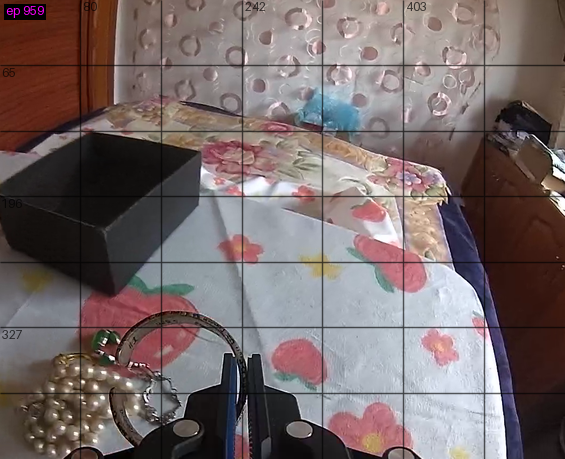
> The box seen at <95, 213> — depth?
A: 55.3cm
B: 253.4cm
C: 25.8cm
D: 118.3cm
C
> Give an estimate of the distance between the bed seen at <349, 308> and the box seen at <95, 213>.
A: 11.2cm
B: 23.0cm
B
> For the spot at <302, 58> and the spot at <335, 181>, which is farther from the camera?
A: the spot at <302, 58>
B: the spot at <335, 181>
A
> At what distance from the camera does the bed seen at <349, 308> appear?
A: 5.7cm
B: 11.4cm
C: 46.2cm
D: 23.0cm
D
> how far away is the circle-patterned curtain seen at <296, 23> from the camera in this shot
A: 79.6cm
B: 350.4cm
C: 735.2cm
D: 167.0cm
D
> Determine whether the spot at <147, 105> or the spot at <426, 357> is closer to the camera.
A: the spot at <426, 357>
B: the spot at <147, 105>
A
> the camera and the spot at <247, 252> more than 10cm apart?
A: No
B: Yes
B
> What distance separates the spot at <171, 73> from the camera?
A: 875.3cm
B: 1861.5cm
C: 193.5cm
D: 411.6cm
C
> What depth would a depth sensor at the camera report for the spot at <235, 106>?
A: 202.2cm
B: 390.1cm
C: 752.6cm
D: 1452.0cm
A
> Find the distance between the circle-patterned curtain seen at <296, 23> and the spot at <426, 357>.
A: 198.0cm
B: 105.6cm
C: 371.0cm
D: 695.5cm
A
